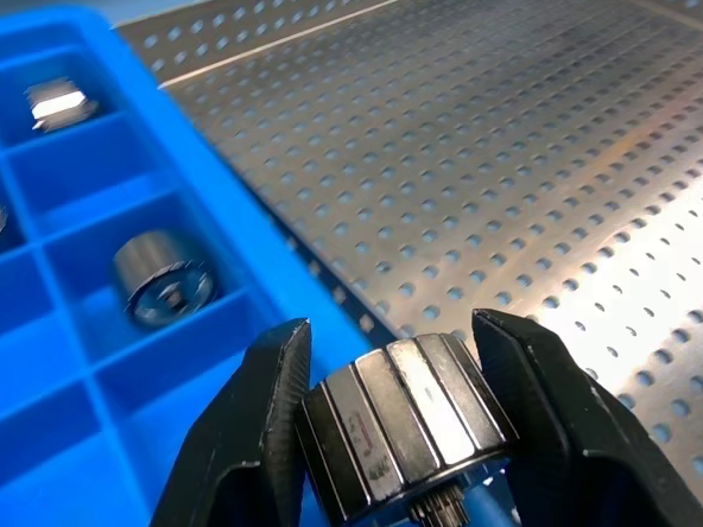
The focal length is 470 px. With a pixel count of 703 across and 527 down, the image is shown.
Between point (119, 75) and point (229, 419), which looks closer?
point (229, 419)

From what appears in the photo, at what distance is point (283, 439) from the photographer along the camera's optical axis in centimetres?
7.5

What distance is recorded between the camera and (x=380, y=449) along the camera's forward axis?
7.5 cm

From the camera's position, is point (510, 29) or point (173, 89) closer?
point (173, 89)

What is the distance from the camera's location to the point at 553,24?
1.349 feet

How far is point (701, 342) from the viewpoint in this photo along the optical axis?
221 mm

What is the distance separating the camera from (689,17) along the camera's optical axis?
1.336ft

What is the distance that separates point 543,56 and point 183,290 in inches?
13.98

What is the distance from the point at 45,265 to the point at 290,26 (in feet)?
0.95

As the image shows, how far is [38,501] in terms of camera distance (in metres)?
0.15

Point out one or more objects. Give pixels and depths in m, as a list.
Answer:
- ribbed metal roller (407, 438): 0.075 m

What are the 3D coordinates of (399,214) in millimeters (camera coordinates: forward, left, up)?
(270, -28, 28)

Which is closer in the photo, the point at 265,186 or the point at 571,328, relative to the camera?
the point at 571,328

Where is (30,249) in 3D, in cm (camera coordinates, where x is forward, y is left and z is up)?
(15.6, 10.9, 0.5)

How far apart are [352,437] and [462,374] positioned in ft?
0.07

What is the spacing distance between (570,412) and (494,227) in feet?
0.69

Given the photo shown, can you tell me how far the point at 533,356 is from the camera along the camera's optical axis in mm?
78

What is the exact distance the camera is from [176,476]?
0.06m
